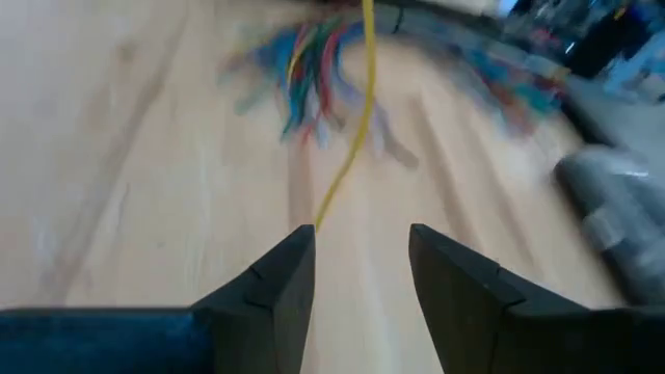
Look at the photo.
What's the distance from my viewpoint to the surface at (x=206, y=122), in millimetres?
About 225 mm.
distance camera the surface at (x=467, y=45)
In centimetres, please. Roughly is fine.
About 38 cm.
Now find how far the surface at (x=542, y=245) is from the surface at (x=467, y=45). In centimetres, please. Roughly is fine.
About 24 cm.
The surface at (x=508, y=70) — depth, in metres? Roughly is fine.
About 0.38 m.
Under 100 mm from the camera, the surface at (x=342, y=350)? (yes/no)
No.
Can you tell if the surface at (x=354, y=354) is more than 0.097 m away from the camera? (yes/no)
Yes.
